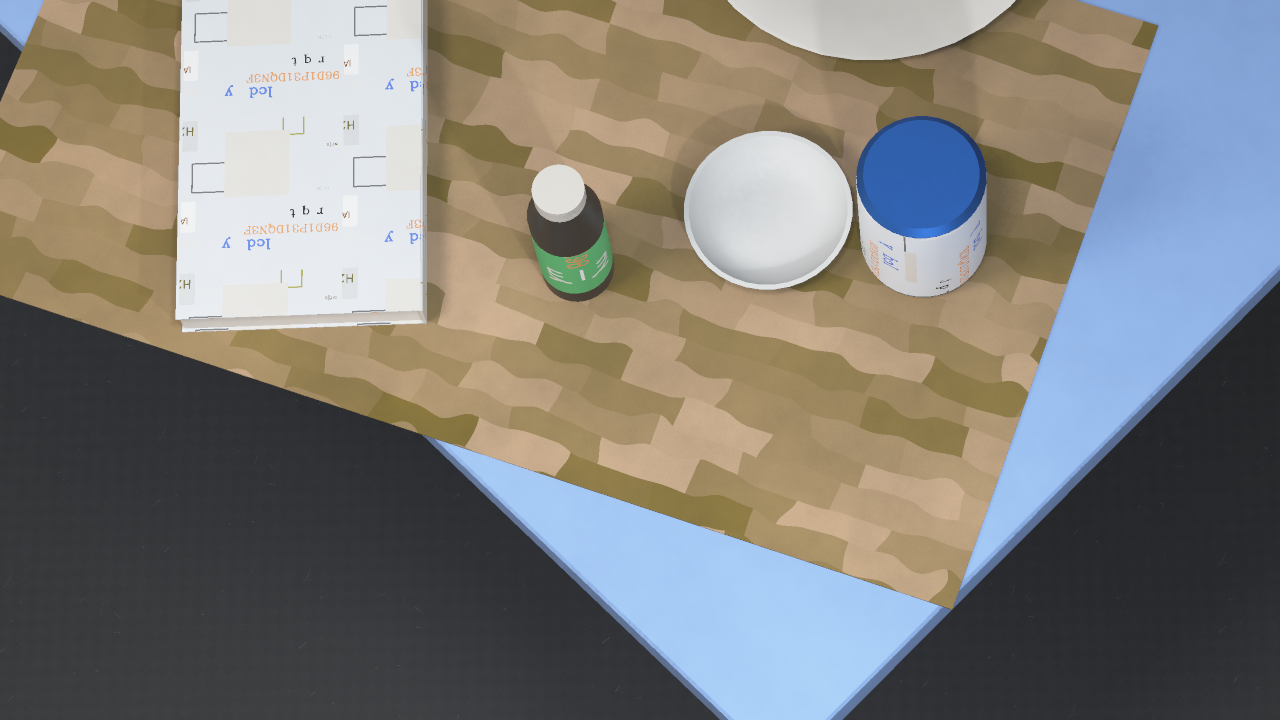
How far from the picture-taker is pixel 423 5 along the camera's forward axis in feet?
8.739

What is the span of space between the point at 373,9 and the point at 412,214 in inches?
5.29

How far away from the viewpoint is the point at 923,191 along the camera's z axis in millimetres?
2507

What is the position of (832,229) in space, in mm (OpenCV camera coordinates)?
(113, -77, 2610)

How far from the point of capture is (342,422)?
10.828 ft

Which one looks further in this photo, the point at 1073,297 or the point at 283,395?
the point at 283,395

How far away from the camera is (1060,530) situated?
3.234m

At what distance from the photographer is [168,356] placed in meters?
3.327

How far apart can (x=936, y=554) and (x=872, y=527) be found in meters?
0.040

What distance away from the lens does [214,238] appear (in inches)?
103.24

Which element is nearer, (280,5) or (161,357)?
(280,5)

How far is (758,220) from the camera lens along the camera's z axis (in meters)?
2.622

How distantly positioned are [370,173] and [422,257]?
62mm

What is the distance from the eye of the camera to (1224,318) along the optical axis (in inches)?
101.84

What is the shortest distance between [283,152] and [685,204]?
24.2cm

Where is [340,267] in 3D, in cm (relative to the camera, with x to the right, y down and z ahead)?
(-17.6, -5.4, 261.1)
